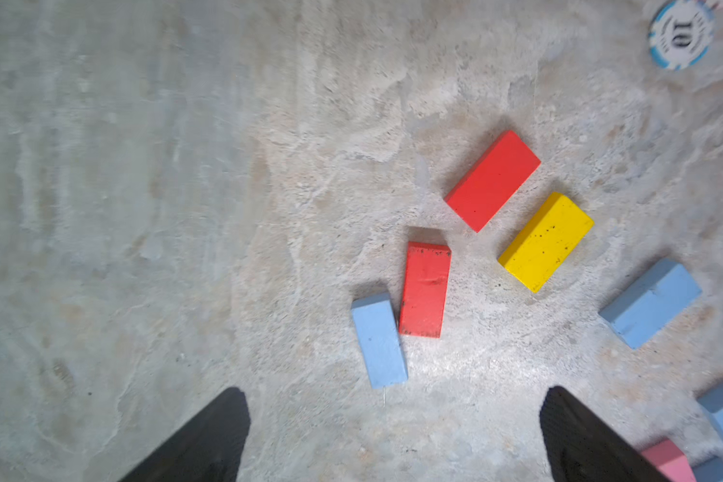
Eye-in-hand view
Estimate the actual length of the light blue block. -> About 0.062 meters.
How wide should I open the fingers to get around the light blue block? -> Just about 0.028 meters.
